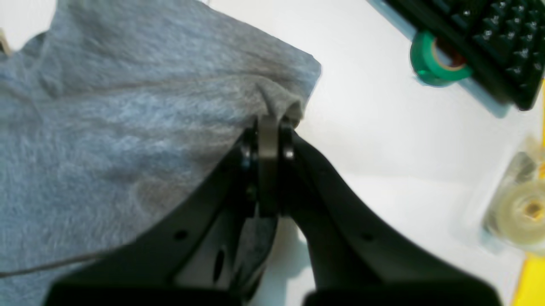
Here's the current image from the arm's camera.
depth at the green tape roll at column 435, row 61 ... 18.6 cm
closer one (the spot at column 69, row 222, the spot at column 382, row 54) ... The spot at column 69, row 222
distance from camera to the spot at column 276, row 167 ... 9.3 cm
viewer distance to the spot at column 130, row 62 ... 14.5 cm
